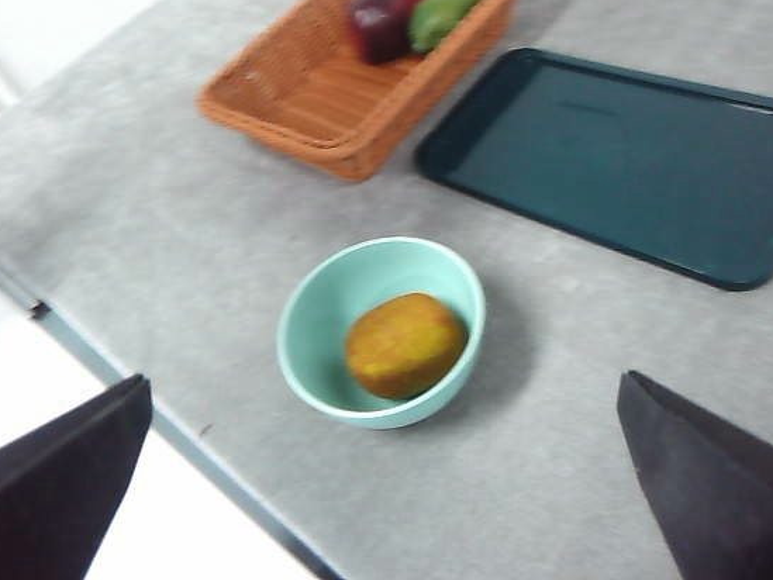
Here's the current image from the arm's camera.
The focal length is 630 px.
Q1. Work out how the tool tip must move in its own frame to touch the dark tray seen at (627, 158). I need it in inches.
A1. right by 6.8 inches, then down by 1.5 inches, then forward by 13.5 inches

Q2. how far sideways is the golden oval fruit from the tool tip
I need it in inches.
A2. right by 0.4 inches

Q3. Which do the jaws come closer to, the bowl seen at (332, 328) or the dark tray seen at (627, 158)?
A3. the bowl

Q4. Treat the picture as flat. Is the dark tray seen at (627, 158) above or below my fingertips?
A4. above

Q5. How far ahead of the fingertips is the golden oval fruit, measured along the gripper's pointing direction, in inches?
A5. 8.3 inches

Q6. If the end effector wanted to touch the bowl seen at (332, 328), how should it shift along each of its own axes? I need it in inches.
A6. left by 1.3 inches, then down by 5.0 inches, then forward by 9.9 inches

